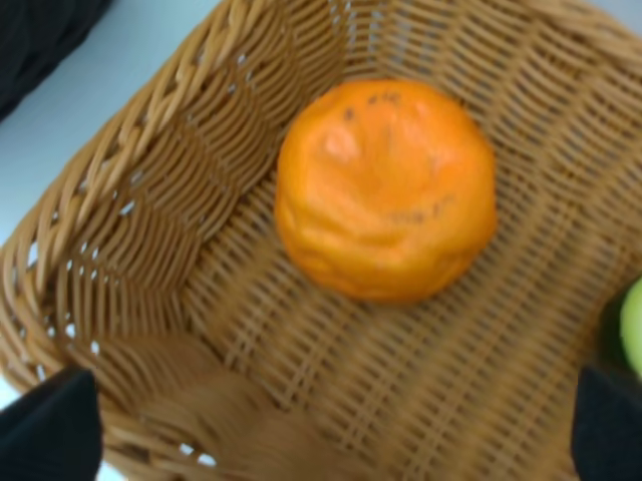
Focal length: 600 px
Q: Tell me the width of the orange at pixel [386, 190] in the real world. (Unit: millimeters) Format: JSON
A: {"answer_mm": 64}
